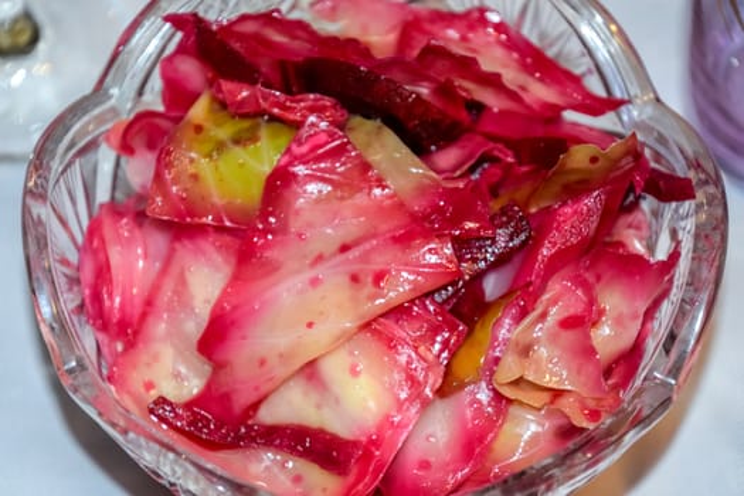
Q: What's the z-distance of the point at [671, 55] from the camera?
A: 22.3 in.
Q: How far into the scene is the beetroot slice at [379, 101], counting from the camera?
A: 18.8 in.
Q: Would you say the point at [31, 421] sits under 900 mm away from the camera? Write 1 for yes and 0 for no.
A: 1
